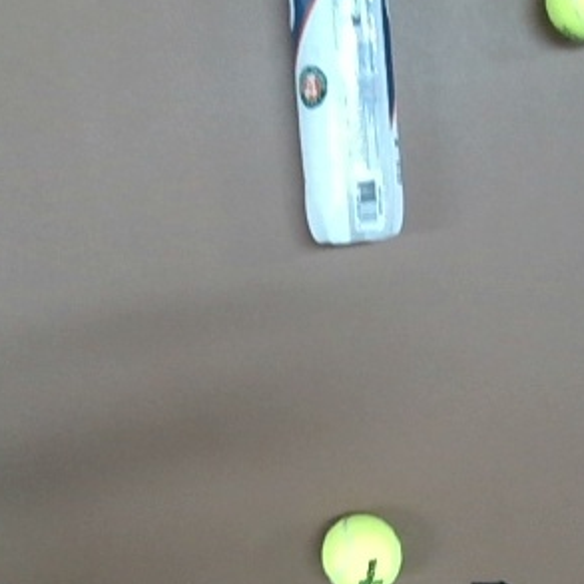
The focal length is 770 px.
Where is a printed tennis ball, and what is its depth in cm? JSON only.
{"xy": [359, 547], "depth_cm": 64.6}
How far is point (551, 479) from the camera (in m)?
0.687
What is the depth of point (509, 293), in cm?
65.2
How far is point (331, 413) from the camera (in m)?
0.674
